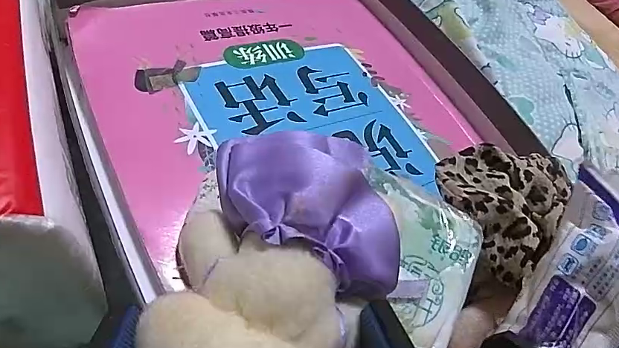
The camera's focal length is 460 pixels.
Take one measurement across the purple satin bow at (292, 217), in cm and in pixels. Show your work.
Actual span ≈ 4.9 cm
Opposite edges: (223, 221), (392, 212)
Span in the image = √((392 - 223)² + (221 - 212)²) = 169 px
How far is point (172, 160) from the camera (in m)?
0.203
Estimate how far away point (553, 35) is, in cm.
36.9
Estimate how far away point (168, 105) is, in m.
0.220
